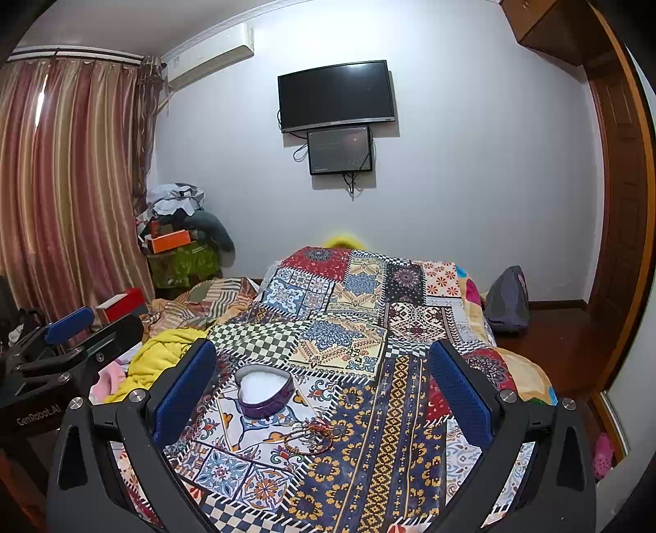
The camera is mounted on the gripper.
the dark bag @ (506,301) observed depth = 1245 mm
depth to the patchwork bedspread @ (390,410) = 351 mm
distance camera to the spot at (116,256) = 1455 mm
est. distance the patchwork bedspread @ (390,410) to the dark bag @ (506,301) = 1378 mm
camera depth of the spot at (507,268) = 1412 mm
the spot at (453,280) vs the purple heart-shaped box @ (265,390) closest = the purple heart-shaped box @ (265,390)
